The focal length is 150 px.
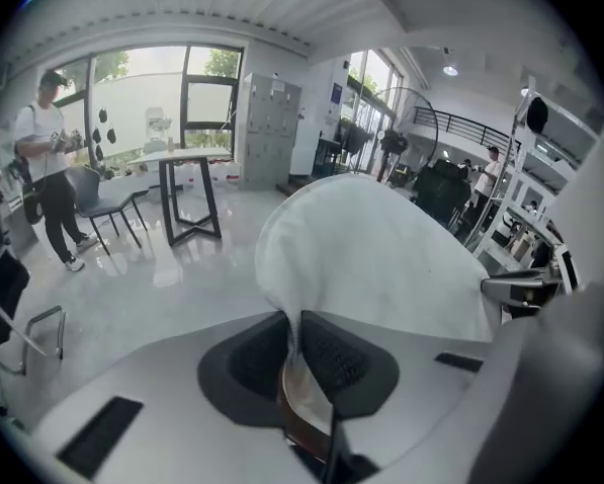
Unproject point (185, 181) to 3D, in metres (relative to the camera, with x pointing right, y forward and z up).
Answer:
(-1.951, 2.076, 1.005)

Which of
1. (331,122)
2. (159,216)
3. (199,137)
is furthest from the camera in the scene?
(331,122)

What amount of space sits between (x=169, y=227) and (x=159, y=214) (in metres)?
0.876

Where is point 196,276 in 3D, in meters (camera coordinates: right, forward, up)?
(-0.782, 0.994, -0.270)

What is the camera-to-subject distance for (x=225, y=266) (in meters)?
1.140

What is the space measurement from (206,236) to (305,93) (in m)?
3.462

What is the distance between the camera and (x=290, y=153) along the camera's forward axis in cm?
270.5

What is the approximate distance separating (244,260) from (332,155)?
12.557 ft

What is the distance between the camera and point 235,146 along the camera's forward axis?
258.0 cm

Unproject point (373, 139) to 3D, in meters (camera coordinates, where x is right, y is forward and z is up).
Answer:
(2.881, 5.062, 4.007)

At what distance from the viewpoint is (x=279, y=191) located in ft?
9.319

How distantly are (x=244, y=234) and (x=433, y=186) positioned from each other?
2148mm

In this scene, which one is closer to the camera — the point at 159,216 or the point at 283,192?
the point at 159,216

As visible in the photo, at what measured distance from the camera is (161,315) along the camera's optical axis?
0.691m

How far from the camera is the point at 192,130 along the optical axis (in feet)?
6.597

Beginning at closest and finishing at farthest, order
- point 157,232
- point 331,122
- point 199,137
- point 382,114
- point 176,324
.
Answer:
point 176,324 → point 157,232 → point 199,137 → point 331,122 → point 382,114

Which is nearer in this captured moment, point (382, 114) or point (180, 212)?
point (180, 212)

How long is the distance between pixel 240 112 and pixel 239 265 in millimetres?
2650

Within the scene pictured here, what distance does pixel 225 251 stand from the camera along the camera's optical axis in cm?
127.7

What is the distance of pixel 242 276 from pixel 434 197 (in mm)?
2095

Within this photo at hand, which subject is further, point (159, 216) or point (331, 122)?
point (331, 122)

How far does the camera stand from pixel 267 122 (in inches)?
82.47

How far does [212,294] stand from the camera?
36.36 inches
